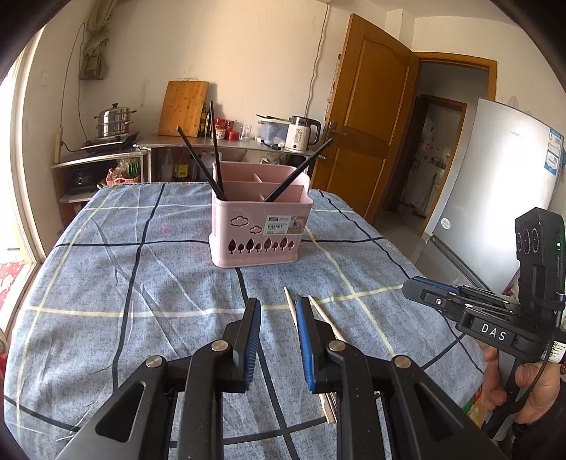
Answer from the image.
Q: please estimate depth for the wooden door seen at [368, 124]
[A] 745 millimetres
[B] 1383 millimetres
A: [B] 1383 millimetres
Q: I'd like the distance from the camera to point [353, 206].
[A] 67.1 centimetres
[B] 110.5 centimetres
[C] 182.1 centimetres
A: [C] 182.1 centimetres
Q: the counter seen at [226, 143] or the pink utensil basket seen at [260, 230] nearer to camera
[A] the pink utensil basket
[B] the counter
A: [A] the pink utensil basket
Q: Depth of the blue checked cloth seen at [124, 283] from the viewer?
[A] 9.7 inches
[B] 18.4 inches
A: [A] 9.7 inches
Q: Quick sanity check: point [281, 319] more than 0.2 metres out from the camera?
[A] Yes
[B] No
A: [A] Yes
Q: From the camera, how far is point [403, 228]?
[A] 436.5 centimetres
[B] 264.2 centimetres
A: [B] 264.2 centimetres
